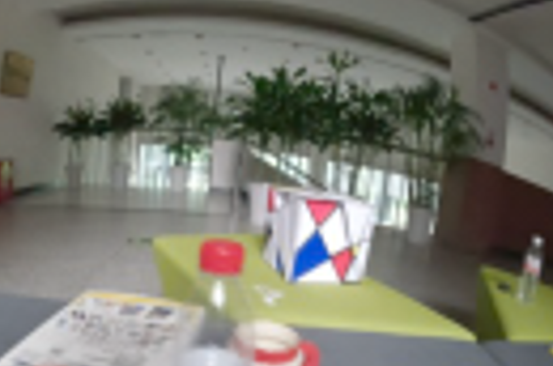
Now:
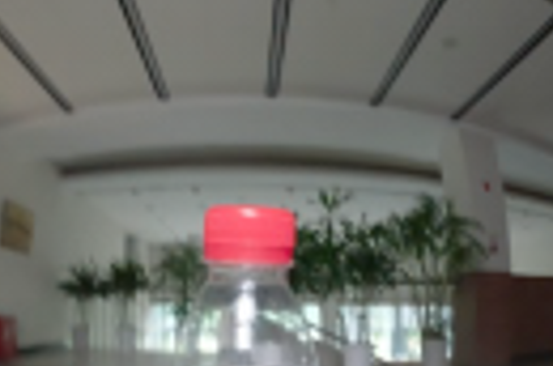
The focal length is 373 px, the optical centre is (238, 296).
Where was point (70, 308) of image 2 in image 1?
[64, 148]
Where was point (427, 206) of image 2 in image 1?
[432, 86]
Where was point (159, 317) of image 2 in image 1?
[151, 155]
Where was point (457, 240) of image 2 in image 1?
[456, 124]
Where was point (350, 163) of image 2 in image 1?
[361, 32]
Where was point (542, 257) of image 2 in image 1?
[536, 167]
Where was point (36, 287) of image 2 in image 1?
[32, 130]
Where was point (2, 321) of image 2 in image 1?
out of view
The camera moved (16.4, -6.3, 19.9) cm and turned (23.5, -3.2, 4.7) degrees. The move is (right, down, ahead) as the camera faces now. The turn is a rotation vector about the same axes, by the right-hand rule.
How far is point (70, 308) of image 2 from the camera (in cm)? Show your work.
Match in image 1: (64, 148)
Lens distortion: too large to triangulate
Estimated depth ≈ 614.4 cm
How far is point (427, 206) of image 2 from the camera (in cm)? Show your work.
Match in image 1: (432, 86)
Lens distortion: too large to triangulate
Estimated depth ≈ 347.8 cm
